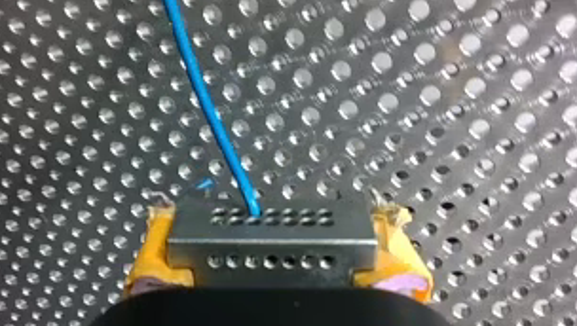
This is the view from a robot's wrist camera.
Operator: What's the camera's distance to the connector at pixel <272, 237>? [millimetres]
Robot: 114 mm
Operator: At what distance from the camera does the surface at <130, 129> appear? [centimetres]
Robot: 33.8 cm
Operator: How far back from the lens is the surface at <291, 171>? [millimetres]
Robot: 312 mm
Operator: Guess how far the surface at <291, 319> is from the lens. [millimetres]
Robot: 82 mm
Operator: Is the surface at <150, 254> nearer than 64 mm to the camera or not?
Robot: no
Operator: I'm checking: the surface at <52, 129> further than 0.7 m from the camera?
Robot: no
